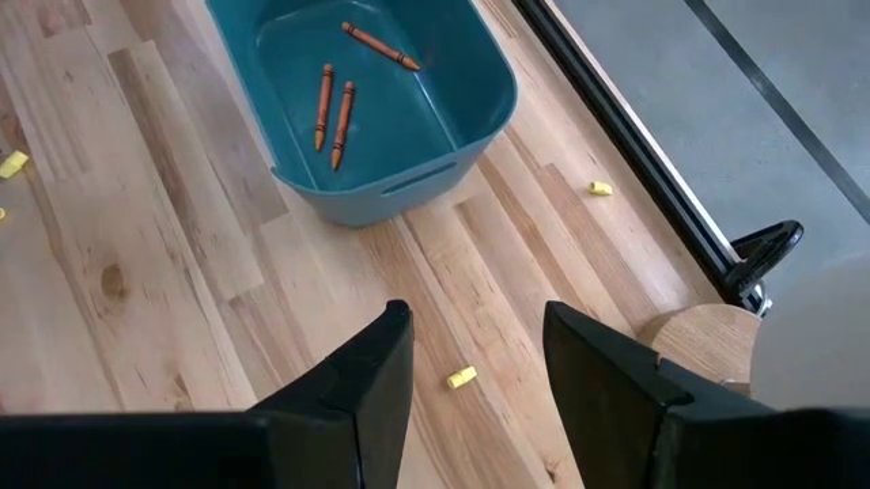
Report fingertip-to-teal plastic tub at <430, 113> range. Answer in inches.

~14.3 inches

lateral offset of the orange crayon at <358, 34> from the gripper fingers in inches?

Left by 3.9 inches

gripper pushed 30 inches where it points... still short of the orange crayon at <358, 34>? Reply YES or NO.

NO

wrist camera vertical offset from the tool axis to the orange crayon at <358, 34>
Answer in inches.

Up by 3.9 inches

